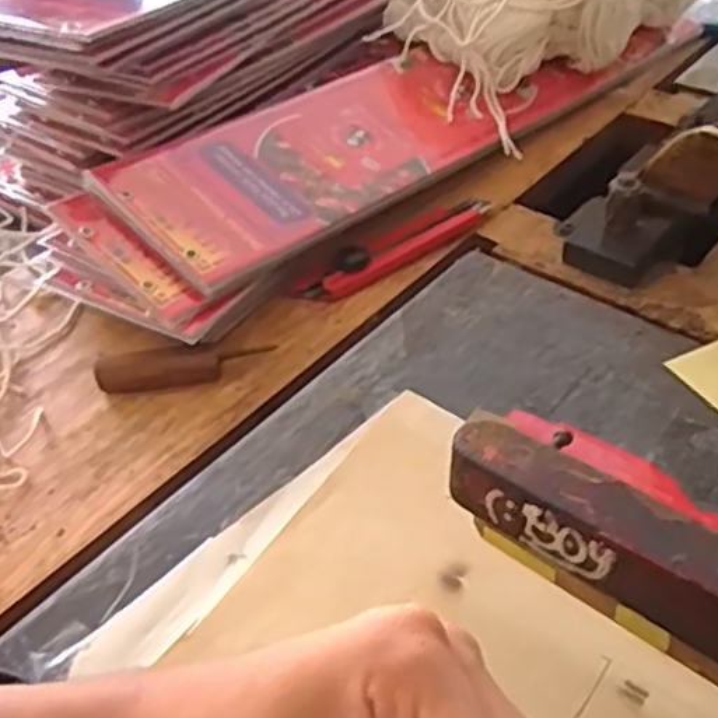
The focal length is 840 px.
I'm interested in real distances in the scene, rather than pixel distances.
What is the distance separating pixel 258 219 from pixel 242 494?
0.167m

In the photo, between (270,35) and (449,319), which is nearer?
(449,319)

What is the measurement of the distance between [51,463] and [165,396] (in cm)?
6.6

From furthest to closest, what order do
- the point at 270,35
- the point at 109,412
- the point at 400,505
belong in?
the point at 270,35
the point at 109,412
the point at 400,505

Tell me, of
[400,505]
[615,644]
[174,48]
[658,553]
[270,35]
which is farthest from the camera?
[270,35]

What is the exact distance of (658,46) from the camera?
0.705 meters

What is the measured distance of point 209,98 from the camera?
0.544 metres

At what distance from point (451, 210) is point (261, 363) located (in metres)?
0.178

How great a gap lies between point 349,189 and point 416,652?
37.2 cm

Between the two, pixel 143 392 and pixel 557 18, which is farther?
pixel 557 18

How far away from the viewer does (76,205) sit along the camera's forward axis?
0.469 meters

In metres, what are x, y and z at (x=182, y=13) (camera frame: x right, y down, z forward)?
(-0.110, -0.216, 0.532)

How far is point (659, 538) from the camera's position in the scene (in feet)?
0.845

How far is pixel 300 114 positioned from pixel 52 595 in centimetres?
34.2

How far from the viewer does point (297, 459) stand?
40.4 cm

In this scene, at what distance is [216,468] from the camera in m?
0.404

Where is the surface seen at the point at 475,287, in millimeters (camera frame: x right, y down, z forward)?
(69, -42, 498)

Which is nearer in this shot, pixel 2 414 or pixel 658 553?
pixel 658 553

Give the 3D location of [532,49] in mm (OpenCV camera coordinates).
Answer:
(123, -219, 595)

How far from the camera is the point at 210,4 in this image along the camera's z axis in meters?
0.554

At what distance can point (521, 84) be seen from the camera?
24.61 inches

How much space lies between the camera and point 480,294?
1.616 feet

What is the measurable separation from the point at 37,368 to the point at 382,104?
0.288m
